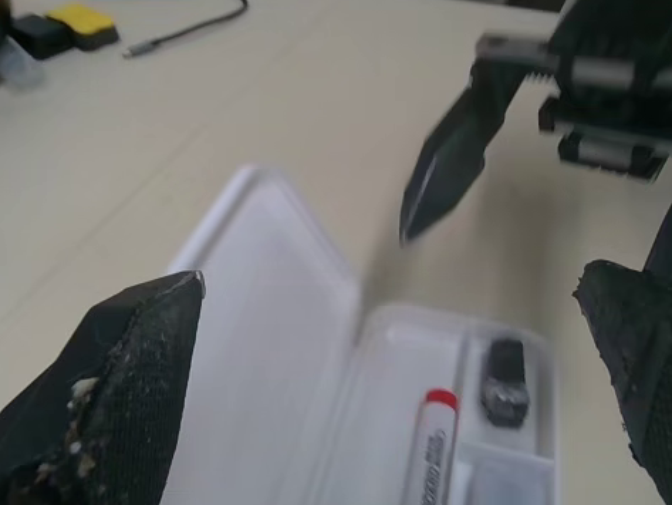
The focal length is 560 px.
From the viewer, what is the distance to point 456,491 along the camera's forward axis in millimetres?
217

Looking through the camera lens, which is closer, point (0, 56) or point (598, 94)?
point (598, 94)

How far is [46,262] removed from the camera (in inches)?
12.23

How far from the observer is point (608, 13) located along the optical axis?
161mm

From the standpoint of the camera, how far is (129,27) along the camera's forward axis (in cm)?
53.5

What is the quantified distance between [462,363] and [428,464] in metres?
0.053

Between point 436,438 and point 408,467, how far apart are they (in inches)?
0.67

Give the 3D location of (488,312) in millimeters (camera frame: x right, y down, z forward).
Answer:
(76, 30, 281)

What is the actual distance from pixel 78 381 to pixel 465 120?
0.156m

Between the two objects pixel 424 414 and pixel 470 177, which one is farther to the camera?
pixel 424 414

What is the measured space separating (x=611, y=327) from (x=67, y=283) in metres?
0.280

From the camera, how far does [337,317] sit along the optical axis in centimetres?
27.0

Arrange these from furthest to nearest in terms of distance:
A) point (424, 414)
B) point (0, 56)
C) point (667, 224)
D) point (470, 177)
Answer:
1. point (0, 56)
2. point (424, 414)
3. point (470, 177)
4. point (667, 224)

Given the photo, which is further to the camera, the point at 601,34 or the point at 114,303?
the point at 601,34

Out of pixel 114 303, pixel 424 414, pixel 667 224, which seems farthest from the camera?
pixel 424 414

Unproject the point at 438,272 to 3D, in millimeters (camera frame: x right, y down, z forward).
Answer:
(55, 11, 299)

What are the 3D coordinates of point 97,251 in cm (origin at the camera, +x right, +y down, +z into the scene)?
(-13.3, -0.1, 31.6)

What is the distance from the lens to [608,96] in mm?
169

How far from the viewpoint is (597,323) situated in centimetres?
9.6

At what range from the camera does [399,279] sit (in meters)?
0.295

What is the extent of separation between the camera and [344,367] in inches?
10.01

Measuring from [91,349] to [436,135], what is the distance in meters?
0.143

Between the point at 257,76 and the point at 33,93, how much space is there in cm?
17.8
